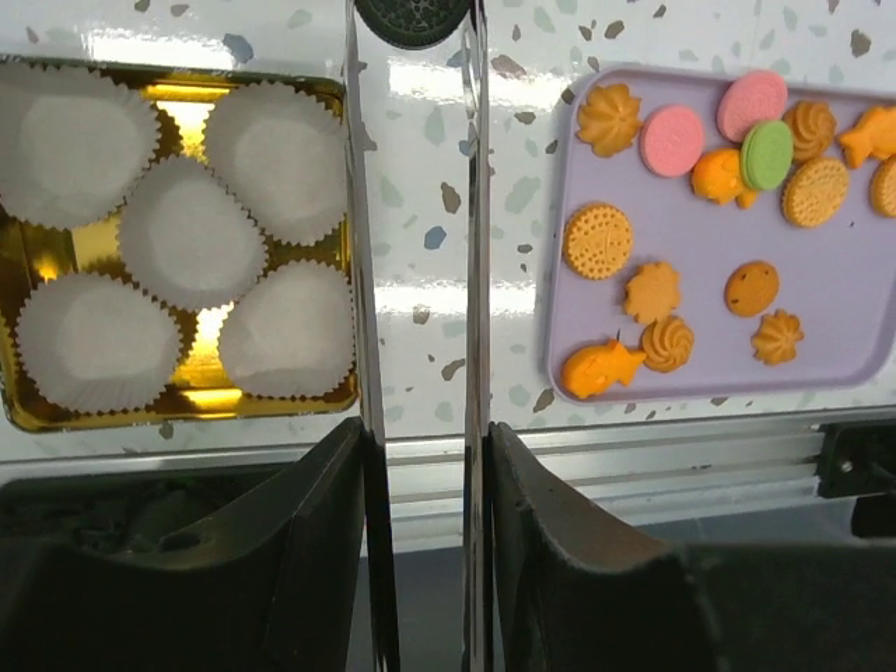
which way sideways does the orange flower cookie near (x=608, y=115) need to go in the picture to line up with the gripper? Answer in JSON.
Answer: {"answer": "left"}
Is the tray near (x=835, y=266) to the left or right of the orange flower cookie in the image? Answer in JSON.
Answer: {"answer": "right"}
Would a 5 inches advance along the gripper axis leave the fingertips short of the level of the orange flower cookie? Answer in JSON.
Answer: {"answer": true}
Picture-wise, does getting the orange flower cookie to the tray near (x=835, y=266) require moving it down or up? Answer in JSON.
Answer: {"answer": "down"}
